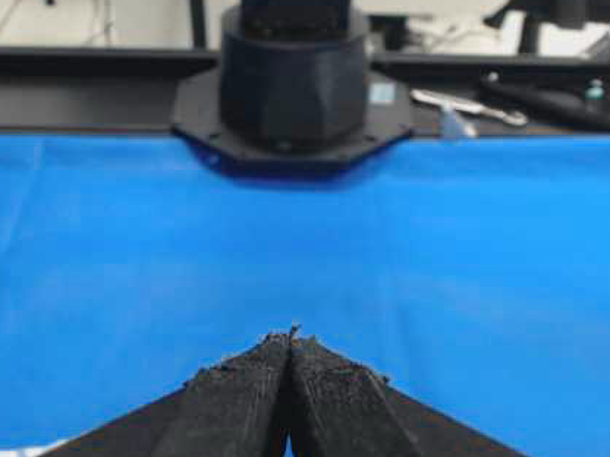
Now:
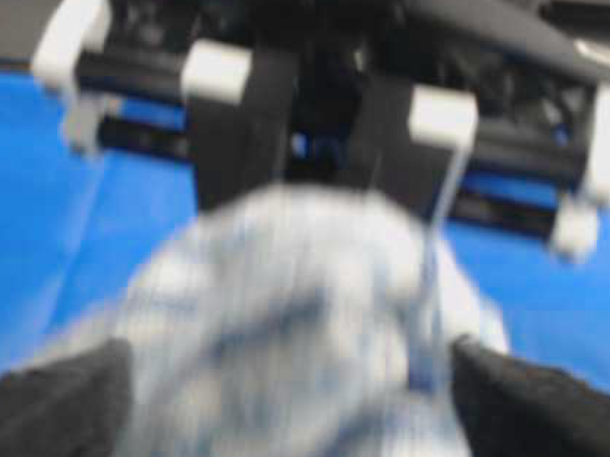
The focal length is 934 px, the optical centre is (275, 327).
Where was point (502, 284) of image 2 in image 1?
[358, 247]
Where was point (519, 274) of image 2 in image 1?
[372, 240]
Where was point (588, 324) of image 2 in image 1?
[428, 267]
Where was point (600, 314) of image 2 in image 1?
[438, 260]
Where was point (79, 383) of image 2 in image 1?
on the gripper
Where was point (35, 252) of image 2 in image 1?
out of view
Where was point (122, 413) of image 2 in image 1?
on the gripper
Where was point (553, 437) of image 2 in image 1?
on the gripper
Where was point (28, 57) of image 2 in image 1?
out of view
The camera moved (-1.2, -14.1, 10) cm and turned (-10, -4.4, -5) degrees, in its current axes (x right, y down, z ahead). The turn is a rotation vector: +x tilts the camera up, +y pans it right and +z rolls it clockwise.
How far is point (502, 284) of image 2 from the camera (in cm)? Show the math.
Same point in image 1: (358, 247)
Lens distortion: small
Without the rotation = (358, 247) rotated by (10, 4.4, 5) degrees = (449, 88)
Disparity in y = 88 - 284 = -196 px
Pixels from centre = 88 - 327 = -239 px
Depth = (focal length * move down - pixels from centre * move ahead) / disparity = (934 * (-14.1) - (-239) * 10) / (-196) = (-13169.4 - (-2390)) / (-196) = -10779.4 / (-196) = 55.0 cm
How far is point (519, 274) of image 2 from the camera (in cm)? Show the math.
Same point in image 1: (372, 240)
Lens distortion: small
Without the rotation = (372, 240) rotated by (10, 4.4, 5) degrees = (464, 82)
Disparity in y = 82 - 274 = -192 px
Pixels from centre = 82 - 327 = -245 px
Depth = (focal length * move down - pixels from centre * move ahead) / disparity = (934 * (-14.1) - (-245) * 10) / (-192) = (-13169.4 - (-2450)) / (-192) = -10719.4 / (-192) = 55.8 cm
